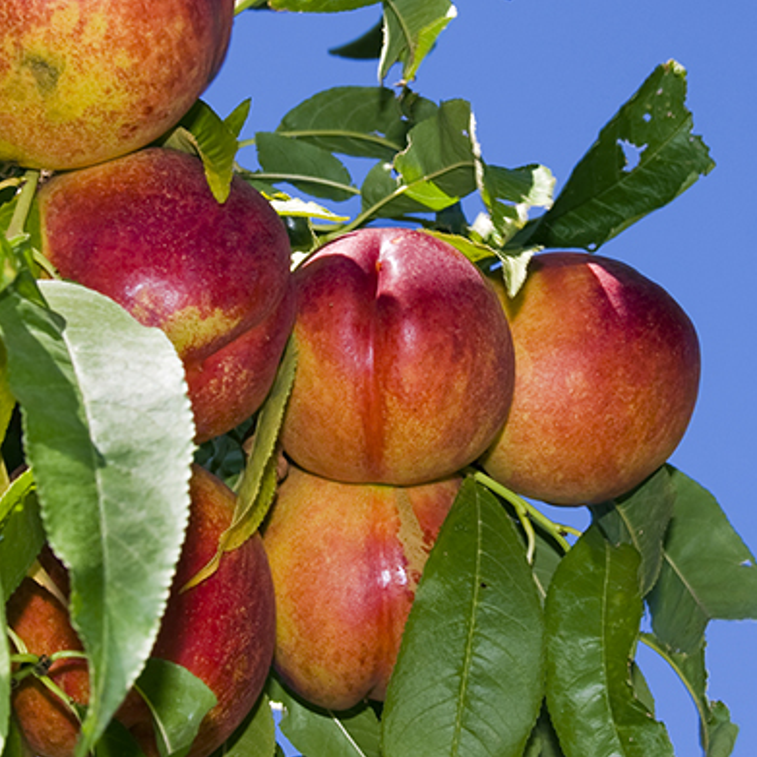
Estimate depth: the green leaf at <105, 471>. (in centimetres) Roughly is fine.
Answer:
40 cm
